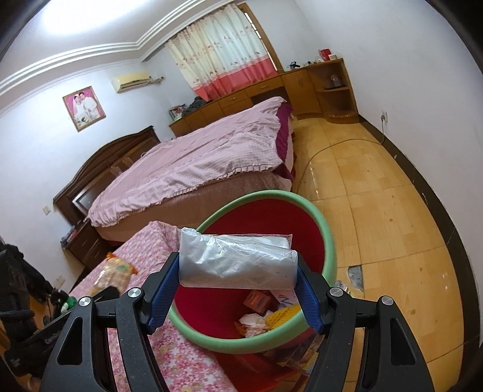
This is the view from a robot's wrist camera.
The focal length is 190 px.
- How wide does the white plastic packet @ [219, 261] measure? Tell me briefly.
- About 3.1 cm, judging by the image.
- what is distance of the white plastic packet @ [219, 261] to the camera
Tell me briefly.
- Approximately 10.0 cm.
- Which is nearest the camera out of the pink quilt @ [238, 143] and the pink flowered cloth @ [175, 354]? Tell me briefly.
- The pink flowered cloth is in front.
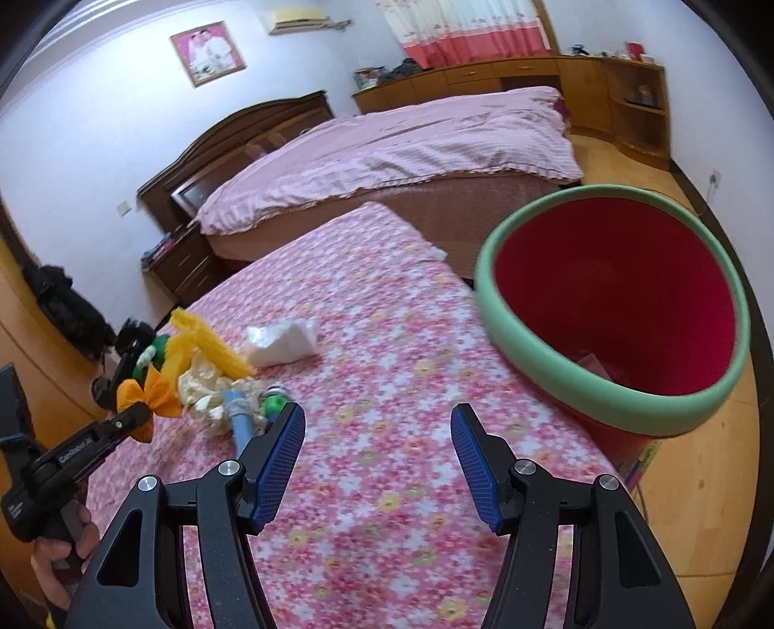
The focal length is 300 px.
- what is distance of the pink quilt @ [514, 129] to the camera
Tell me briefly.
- Approximately 60.2 cm.
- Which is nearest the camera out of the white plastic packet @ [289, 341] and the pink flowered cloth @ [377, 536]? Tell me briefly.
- The pink flowered cloth is in front.
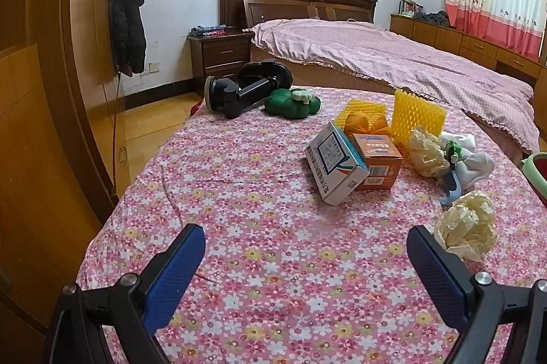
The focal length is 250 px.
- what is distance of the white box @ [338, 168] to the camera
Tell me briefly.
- Approximately 23.7 cm.
